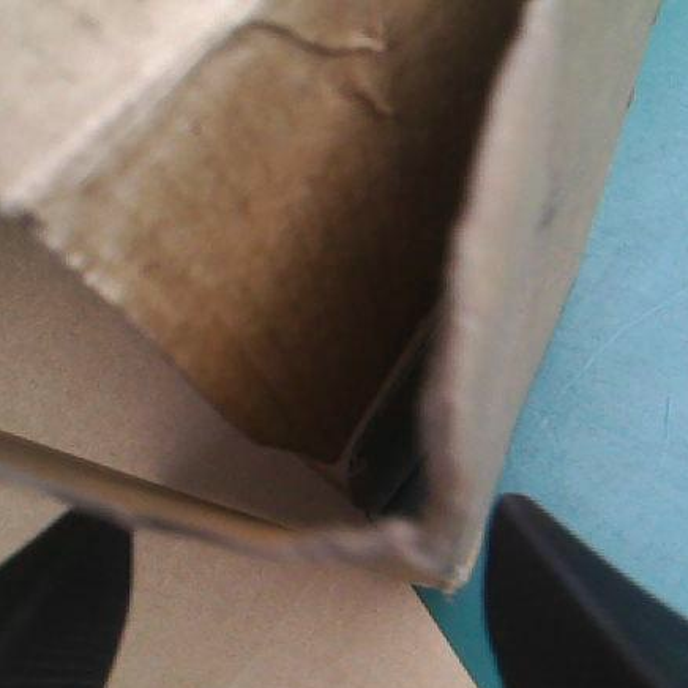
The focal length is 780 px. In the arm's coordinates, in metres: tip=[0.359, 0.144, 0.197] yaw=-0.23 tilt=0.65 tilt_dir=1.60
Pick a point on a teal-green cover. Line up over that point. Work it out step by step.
Teal-green cover: at (680, 316)
Going straight down, the gripper lands at: (373, 551)
Gap right in the image ≈ 0.091 m
Gap up in the image ≈ 0.069 m
Image right, in the arm's axes = (cos(yaw), sin(yaw)) = (cos(-0.23), sin(-0.23)) = (0.974, -0.228)
Image up, in the arm's axes = (-sin(yaw), cos(yaw)) = (0.228, 0.974)
Move = gap right × image right + gap up × image up = 0.091 × (0.974, -0.228) + 0.069 × (0.228, 0.974) = (0.104, 0.046) m
Goal = tip + move = (0.359, 0.144) + (0.104, 0.046) = (0.463, 0.190) m
Distance to move = √(0.104² + 0.046²) = 0.114 m
Lined up before the move (within 0.02 m)? 0.114 ≥ 0.02, so no
